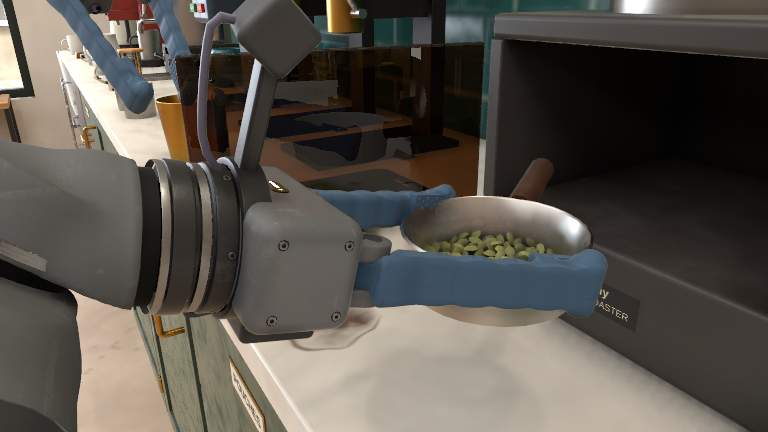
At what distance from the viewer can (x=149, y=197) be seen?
0.204 m

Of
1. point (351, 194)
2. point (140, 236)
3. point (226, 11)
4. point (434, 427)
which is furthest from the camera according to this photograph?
point (226, 11)

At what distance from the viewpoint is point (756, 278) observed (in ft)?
1.192

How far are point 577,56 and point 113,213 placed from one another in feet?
1.439

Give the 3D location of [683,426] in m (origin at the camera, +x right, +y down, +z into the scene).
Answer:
(0.188, 0.132, 0.351)

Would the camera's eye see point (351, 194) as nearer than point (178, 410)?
Yes

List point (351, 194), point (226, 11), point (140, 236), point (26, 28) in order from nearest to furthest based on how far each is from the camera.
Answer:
point (140, 236), point (351, 194), point (226, 11), point (26, 28)

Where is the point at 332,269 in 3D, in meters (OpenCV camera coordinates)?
(-0.020, 0.021, 0.216)

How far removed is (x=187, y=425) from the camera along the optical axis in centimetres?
119.8

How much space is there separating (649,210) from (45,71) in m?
4.614

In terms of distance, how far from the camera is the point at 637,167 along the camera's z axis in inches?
23.54

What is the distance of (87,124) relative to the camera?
2.193 meters

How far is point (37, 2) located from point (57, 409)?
472.3 centimetres

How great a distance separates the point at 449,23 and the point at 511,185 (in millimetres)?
657

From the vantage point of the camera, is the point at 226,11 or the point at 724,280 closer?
the point at 724,280

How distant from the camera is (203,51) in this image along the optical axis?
0.202 m

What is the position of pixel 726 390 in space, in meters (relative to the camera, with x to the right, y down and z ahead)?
(0.215, 0.109, 0.350)

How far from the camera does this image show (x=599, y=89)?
53.6 centimetres

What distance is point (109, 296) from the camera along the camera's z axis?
19.6cm

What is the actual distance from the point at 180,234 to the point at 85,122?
2.422 m

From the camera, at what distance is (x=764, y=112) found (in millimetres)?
542

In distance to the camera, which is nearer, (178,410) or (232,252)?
(232,252)

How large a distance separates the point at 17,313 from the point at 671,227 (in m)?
0.441
